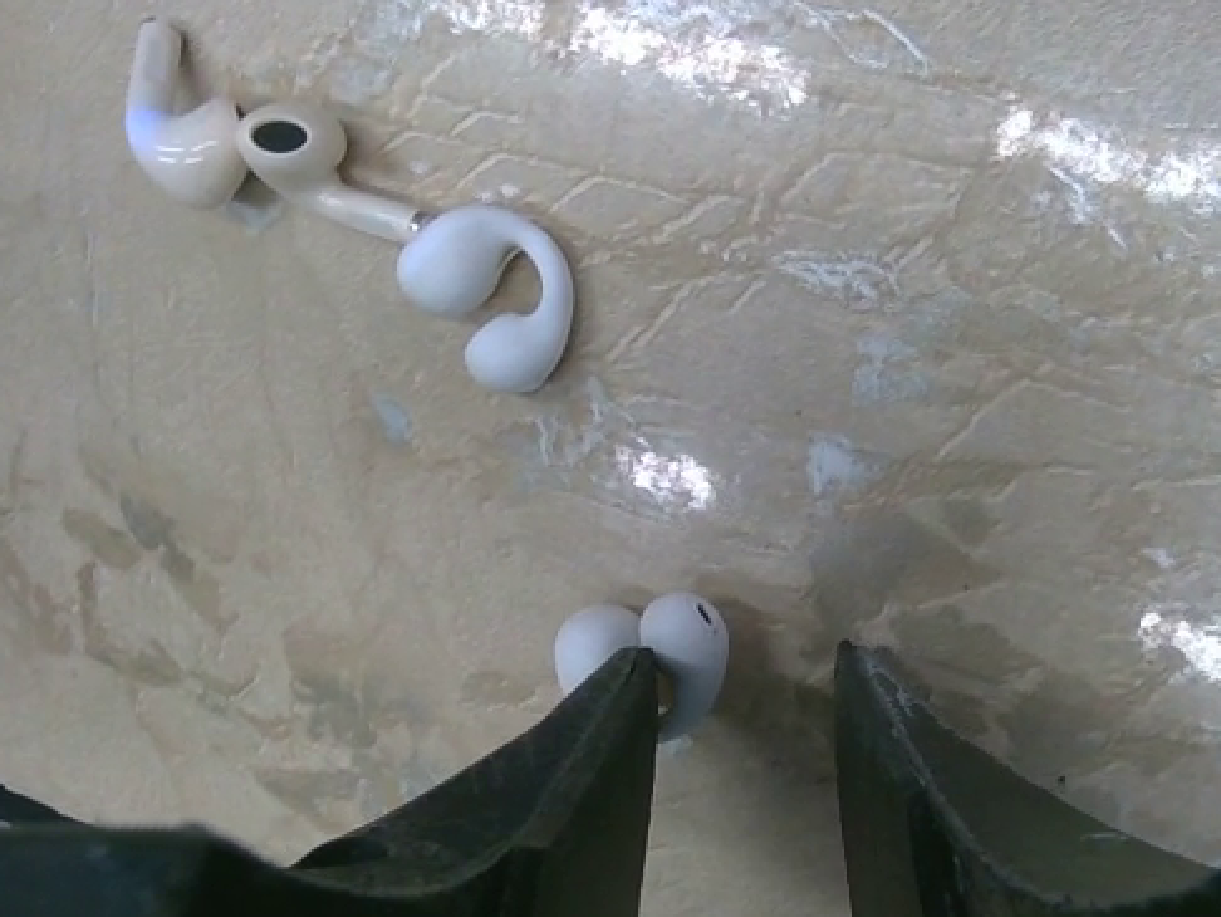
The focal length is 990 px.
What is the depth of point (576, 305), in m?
0.152
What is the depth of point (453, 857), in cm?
7.1
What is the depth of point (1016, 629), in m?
0.144
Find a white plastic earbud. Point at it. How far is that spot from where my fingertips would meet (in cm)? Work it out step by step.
Where the fingertips would meet: pixel (739, 667), depth ≈ 14.9 cm
White plastic earbud: pixel (189, 157), depth ≈ 15.2 cm
Ahead = object depth - fingertip depth = 15.2 - 14.9 = 0.3 cm
Right of the fingertips ≈ -8.6 cm
Down from the fingertips ≈ -7.9 cm
Straight-line distance = √(ahead² + right² + down²) = √(0.3² + (-8.6)² + (-7.9)²) = 11.7 cm
